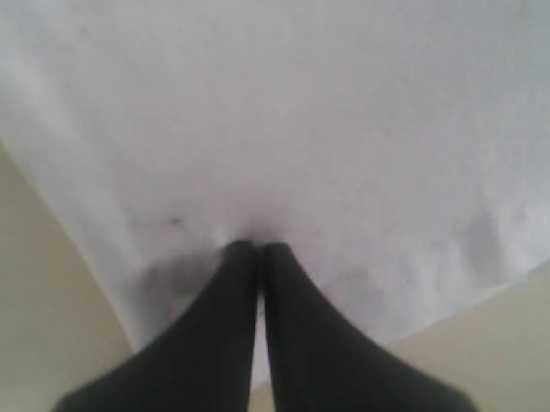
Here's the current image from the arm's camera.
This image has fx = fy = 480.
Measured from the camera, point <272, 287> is eleven centimetres away.
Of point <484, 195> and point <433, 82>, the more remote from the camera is point <484, 195>.
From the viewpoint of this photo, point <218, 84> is eleven centimetres away.
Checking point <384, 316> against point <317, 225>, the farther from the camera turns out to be point <384, 316>.
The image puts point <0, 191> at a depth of eleven centimetres.
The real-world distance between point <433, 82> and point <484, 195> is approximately four centimetres.
